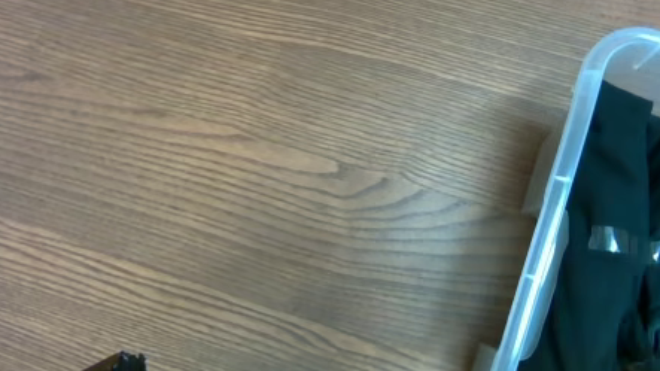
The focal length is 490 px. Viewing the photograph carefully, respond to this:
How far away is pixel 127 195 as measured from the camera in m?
0.403

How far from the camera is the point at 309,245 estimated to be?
0.377 meters

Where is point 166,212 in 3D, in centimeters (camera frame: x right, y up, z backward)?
(-12.9, -2.2, -39.6)

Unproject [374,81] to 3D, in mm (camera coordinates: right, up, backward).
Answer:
(37, 83, -392)

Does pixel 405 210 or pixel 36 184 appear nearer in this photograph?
pixel 405 210

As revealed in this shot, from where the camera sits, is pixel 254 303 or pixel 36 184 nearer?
pixel 254 303

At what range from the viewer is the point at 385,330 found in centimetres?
36.0

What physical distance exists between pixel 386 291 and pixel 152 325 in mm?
184

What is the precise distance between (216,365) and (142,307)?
74mm

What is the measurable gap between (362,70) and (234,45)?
4.24 inches

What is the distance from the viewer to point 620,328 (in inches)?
9.48

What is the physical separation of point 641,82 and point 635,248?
0.095 meters

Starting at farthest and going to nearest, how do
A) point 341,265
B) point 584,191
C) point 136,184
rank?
point 136,184 > point 341,265 > point 584,191

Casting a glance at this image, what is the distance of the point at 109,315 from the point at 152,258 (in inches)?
2.17

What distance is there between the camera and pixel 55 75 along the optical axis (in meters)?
0.428

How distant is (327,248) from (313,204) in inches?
1.39

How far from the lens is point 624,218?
0.239 m

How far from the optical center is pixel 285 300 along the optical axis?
373 mm

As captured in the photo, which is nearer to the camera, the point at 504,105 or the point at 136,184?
the point at 504,105

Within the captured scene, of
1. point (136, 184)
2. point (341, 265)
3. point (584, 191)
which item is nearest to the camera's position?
point (584, 191)

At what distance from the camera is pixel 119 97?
0.417m

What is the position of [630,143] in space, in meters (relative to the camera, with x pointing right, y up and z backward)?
(0.161, 0.023, -0.245)

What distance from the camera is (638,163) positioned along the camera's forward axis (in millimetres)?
245
